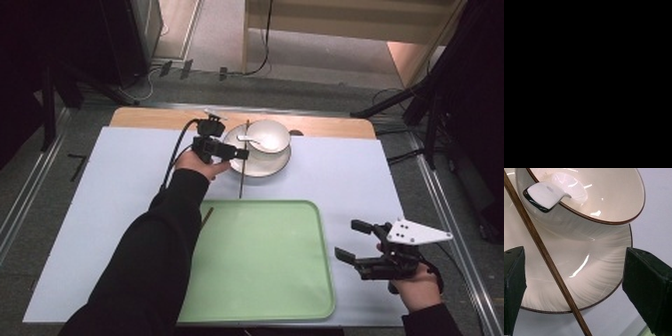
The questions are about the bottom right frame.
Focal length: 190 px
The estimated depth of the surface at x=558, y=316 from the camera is 17.1 centimeters.
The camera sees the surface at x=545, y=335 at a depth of 15.9 centimeters.
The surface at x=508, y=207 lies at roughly 18.5 centimeters from the camera.
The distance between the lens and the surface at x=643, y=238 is 27.5 centimeters.
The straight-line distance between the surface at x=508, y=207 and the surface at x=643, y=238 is 17.9 centimeters.
